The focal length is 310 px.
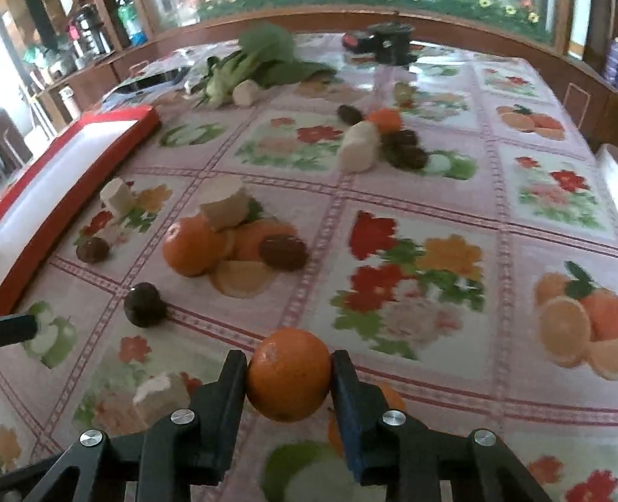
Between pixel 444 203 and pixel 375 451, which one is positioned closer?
pixel 375 451

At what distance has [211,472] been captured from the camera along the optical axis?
57mm

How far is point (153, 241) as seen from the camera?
21.0cm

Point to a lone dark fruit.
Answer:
[145,304]

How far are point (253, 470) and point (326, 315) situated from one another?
89mm

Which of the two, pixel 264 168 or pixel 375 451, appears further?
pixel 264 168

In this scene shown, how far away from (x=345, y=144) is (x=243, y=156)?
94mm

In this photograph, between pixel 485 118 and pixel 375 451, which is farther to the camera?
pixel 485 118

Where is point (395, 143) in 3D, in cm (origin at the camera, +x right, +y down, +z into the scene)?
(7.0, -8.7, 23.4)

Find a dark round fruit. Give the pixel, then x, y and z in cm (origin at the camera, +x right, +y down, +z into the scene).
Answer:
(285, 251), at (-1.3, 0.0, 17.4)

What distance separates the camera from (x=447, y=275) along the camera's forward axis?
16.9 centimetres

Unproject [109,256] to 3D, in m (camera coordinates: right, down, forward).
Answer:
(-0.156, 0.001, 0.207)

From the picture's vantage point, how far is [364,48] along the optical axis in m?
0.416

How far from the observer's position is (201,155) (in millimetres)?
270

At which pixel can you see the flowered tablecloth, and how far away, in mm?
(463, 226), 190 mm

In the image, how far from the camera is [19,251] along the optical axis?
0.229m

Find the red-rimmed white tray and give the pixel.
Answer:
(50, 206)

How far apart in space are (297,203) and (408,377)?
136mm

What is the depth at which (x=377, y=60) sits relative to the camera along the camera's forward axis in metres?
0.397

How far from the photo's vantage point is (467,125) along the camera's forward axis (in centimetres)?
26.6

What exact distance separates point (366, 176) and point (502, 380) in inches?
6.61
